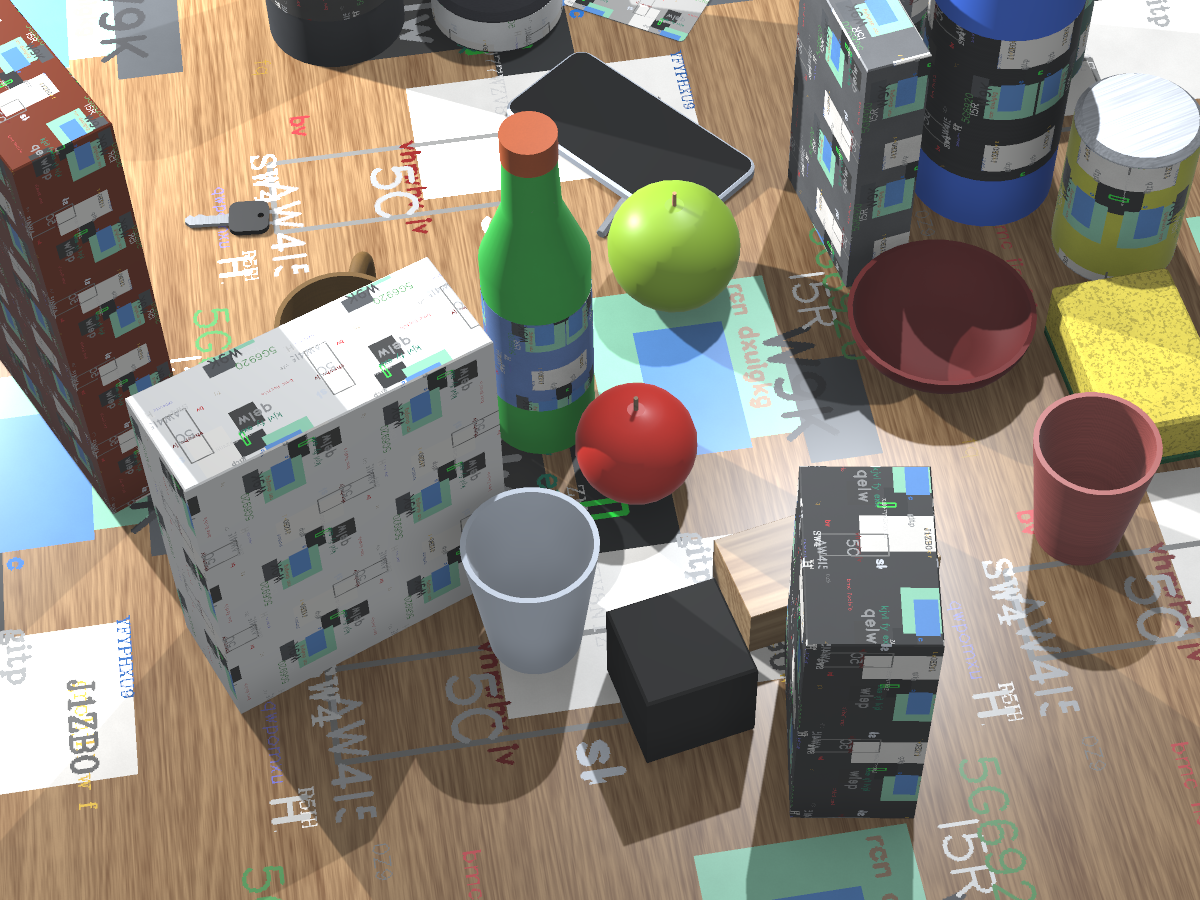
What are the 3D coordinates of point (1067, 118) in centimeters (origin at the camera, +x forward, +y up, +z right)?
(158.6, 20.7, 29.3)

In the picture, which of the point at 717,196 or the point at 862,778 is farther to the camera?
the point at 717,196

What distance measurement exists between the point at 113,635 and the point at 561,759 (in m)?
0.255

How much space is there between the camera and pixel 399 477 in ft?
4.145

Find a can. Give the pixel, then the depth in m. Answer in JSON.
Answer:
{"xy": [1126, 176], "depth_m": 1.425}

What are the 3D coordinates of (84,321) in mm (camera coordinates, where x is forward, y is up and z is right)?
(1292, 65, -263)

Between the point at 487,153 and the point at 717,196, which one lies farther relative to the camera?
the point at 487,153

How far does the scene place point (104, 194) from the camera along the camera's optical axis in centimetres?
123.8

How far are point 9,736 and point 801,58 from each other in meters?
0.585

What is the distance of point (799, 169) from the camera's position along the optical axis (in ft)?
5.024

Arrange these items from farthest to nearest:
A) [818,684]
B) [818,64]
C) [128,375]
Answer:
1. [818,64]
2. [128,375]
3. [818,684]

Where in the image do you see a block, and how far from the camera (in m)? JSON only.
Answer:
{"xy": [681, 670], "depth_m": 1.281}

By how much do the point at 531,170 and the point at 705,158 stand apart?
1.012 ft

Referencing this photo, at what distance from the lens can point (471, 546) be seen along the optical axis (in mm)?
1310

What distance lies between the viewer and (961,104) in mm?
1460

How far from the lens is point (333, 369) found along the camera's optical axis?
3.991 feet

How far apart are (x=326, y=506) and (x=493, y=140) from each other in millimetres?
408

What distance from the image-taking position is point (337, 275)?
1.413 meters

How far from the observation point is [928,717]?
1.214m
